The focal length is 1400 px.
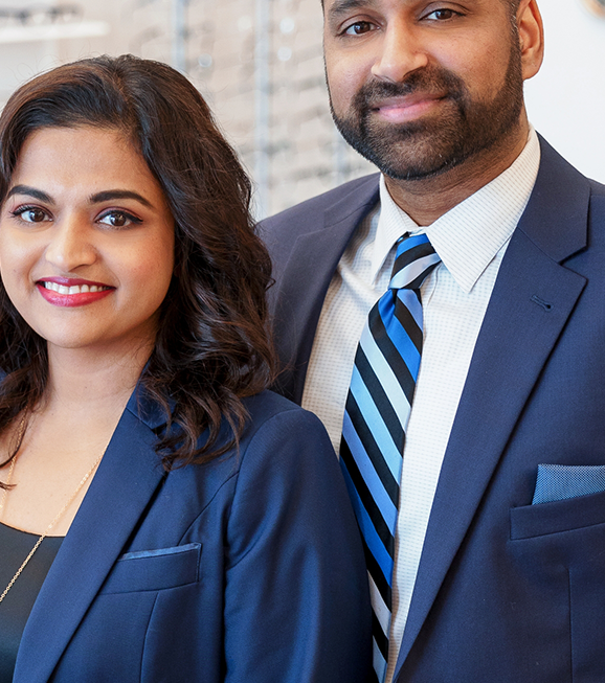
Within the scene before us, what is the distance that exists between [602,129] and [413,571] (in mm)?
3411

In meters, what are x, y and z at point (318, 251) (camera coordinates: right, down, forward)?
(0.02, -0.11, 1.73)

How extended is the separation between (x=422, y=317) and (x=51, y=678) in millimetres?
553

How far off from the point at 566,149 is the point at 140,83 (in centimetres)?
346

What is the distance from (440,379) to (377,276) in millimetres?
176

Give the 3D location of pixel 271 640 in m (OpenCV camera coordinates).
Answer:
(-0.03, 0.30, 1.39)

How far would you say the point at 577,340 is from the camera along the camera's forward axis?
1438 mm

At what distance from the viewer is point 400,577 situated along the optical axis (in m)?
1.49

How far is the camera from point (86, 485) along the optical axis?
1.52 m

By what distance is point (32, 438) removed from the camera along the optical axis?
1.60 meters

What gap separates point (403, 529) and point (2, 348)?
0.53 m

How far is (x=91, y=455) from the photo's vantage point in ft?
5.07

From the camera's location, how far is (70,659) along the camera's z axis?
4.59 feet

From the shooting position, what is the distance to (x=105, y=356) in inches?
61.6

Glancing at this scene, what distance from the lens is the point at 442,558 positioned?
55.3 inches

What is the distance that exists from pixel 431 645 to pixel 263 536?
0.21m

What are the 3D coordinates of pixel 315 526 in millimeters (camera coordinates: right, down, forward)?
(13, 187, 1408)

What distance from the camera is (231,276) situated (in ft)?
5.03
